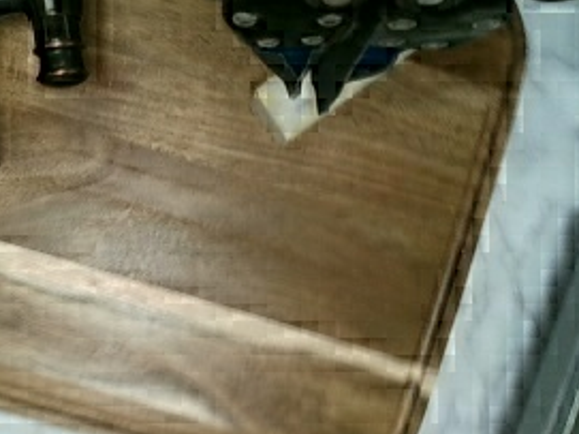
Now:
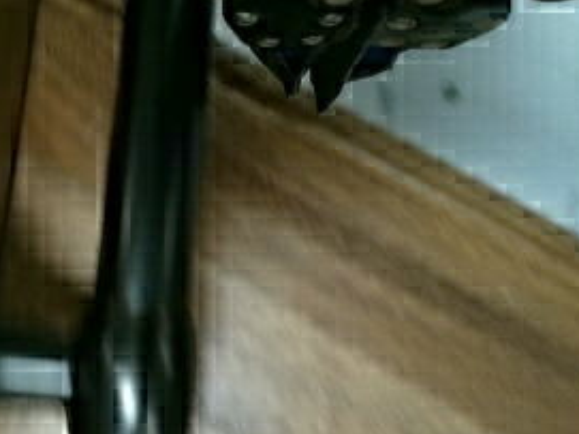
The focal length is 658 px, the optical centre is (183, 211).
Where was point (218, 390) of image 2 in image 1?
[112, 37]
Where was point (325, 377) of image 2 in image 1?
[167, 17]
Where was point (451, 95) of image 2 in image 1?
out of view
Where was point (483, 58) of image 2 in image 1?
out of view
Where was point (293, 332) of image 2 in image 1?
out of view
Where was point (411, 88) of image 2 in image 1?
out of view
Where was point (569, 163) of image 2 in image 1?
out of view
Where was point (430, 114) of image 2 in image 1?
out of view
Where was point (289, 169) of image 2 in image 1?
out of view
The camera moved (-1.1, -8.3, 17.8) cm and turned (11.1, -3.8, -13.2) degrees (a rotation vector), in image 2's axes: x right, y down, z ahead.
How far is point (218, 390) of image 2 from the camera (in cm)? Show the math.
Same point in image 1: (112, 37)
Lens distortion: small
With the camera's turn undone = (112, 37) rotated by (-11.1, 3.8, 13.2) degrees = (183, 161)
Parallax in y = 161 − 390 = -229 px
Pixels from centre = 161 − 211 = -50 px
Depth = (focal length × move down − pixels from centre × move ahead) / parallax = (658 × (-8.3) − (-50) × 17.8) / (-229) = (-5461.4 − (-890)) / (-229) = -4571.4 / (-229) = 20.0 cm
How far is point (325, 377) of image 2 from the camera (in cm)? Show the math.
Same point in image 1: (167, 17)
Lens distortion: small
With the camera's turn undone = (167, 17) rotated by (-11.1, 3.8, 13.2) degrees = (239, 155)
Parallax in y = 155 − 377 = -222 px
Pixels from centre = 155 − 211 = -56 px
Depth = (focal length × move down − pixels from centre × move ahead) / parallax = (658 × (-8.3) − (-56) × 17.8) / (-222) = (-5461.4 − (-996.8)) / (-222) = -4464.6 / (-222) = 20.1 cm
